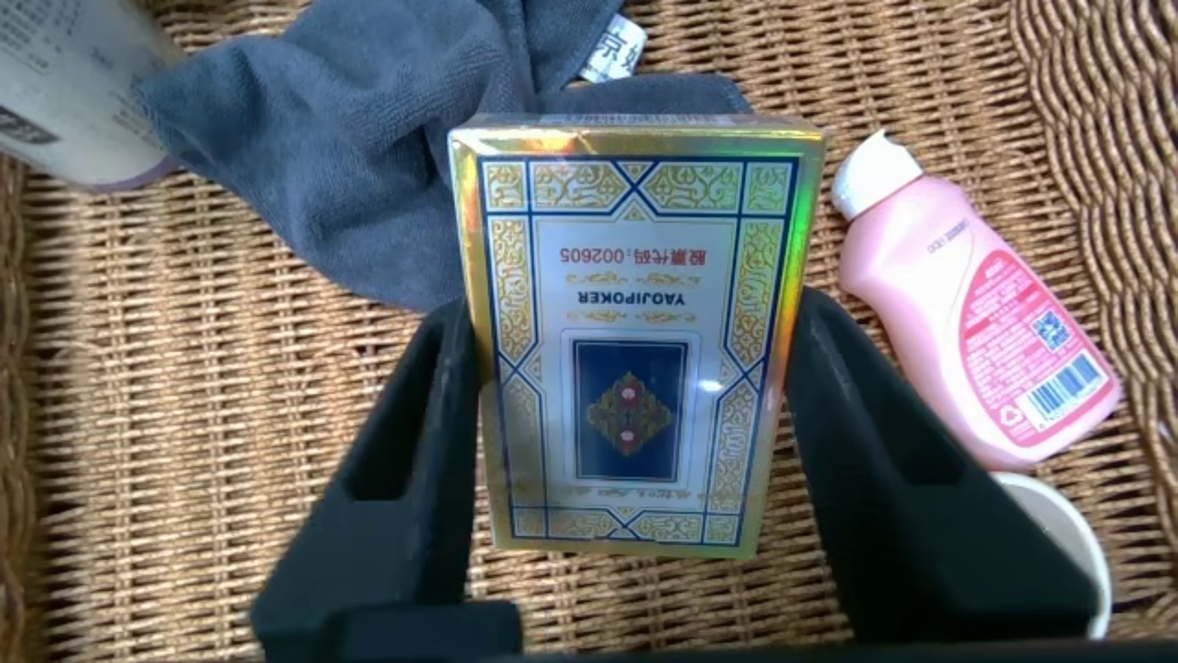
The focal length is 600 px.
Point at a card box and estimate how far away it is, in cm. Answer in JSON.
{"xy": [628, 332], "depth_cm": 11.5}
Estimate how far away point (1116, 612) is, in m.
0.20
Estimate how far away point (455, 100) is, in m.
0.18
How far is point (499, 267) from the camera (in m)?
0.11
